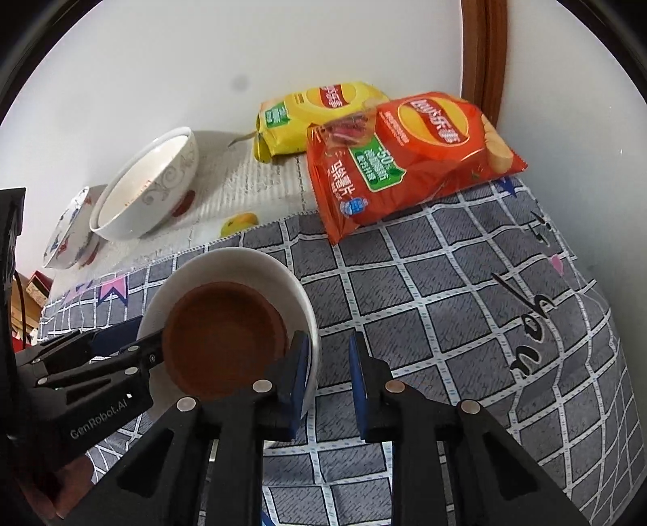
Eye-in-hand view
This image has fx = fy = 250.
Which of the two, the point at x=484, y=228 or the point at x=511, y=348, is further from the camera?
The point at x=484, y=228, by depth.
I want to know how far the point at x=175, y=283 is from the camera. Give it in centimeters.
I'd say 14.1 cm.
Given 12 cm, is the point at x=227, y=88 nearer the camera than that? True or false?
False.
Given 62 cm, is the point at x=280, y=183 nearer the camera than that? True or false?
True.
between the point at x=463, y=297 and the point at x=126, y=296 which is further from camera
The farther one is the point at x=126, y=296.
